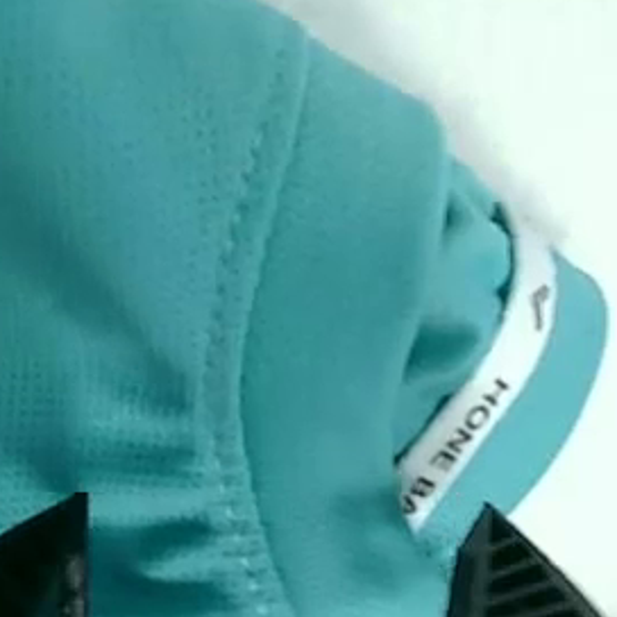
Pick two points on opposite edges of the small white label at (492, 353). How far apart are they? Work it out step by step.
Real size: about 4.4 cm
Endpoints: (419, 530), (541, 239)
Size in pixels = sqrt((541 - 419)^2 + (530 - 239)^2) = 316 px
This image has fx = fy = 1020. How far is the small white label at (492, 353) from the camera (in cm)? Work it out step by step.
Distance from the camera = focal length * real size / size in pixels = 1020 * 4.4 / 316 = 14.2 cm
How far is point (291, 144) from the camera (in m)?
0.129
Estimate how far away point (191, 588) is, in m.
0.142
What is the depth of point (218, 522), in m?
0.140
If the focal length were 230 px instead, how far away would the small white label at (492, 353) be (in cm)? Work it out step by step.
Distance from the camera = focal length * real size / size in pixels = 230 * 4.4 / 316 = 3.2 cm
